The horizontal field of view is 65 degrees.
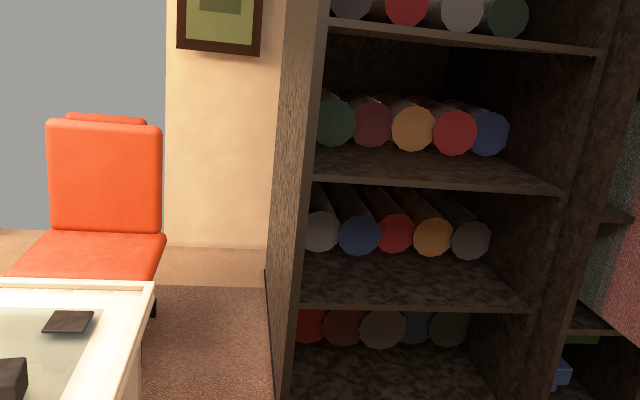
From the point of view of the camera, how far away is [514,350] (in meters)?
2.302

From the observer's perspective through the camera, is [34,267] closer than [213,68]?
Yes

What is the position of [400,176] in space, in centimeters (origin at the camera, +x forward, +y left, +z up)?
(196.5, -31.4, 9.2)

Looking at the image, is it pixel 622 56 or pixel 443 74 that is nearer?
pixel 622 56

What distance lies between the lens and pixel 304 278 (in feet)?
7.340

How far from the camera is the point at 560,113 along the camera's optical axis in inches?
81.45

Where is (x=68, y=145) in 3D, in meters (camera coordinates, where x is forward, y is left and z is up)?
(2.482, 1.241, 0.269)

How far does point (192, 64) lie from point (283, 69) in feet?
2.686

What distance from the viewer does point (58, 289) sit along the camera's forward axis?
2.059 metres

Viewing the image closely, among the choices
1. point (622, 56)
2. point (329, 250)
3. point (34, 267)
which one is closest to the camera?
point (622, 56)

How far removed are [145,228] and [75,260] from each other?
0.426 metres

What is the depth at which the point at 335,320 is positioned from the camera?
103.51 inches

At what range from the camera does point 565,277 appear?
6.746 ft

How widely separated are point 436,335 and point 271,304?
0.931 meters

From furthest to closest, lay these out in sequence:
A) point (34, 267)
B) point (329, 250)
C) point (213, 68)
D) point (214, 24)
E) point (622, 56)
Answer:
1. point (213, 68)
2. point (214, 24)
3. point (329, 250)
4. point (34, 267)
5. point (622, 56)

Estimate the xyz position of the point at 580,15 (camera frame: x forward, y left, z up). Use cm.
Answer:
(198.0, -102.5, 72.6)

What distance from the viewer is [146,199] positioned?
2622 mm

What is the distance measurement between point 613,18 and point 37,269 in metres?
2.528

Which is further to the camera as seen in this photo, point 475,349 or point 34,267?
point 475,349

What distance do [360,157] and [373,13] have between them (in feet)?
2.367

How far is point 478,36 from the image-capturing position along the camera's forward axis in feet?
5.873

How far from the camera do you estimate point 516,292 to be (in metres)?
2.313

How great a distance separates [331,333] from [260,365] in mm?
401
